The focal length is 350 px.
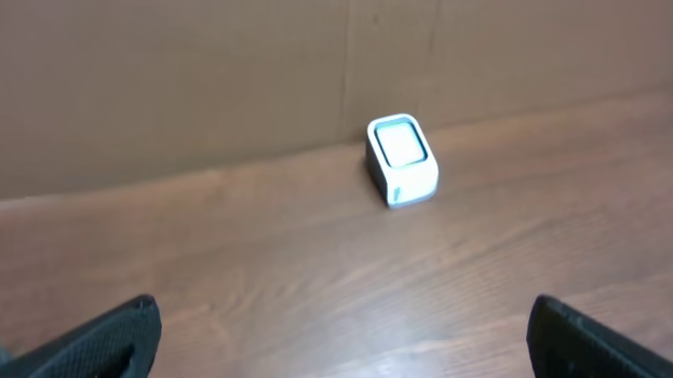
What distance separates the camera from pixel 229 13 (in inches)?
18.31

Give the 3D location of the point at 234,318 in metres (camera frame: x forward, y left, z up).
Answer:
(0.456, 0.132, -0.168)

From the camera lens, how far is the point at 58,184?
60.8cm

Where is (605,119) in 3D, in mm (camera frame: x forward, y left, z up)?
(729, -566, 146)

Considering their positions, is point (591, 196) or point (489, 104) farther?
point (489, 104)

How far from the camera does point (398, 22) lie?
528mm

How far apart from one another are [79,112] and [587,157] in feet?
2.857

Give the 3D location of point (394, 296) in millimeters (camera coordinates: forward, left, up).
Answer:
(477, -79, -146)

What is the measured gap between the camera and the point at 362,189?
59.9cm

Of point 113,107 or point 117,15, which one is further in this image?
point 113,107

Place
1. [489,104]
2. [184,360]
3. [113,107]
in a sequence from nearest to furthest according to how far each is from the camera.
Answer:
1. [184,360]
2. [113,107]
3. [489,104]

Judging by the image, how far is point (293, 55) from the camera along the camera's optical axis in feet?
1.738

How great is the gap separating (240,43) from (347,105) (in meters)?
0.207

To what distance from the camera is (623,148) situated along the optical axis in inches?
26.39

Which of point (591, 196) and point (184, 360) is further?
point (591, 196)

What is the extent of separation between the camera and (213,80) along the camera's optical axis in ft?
1.745

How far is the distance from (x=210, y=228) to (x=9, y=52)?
33.8 centimetres

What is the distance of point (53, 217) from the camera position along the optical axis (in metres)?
0.557

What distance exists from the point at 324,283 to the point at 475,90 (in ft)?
1.511

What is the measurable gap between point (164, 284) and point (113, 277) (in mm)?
77

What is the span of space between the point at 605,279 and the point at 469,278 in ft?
0.643

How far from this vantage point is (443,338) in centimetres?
44.0

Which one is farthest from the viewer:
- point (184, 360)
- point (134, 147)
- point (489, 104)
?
point (489, 104)
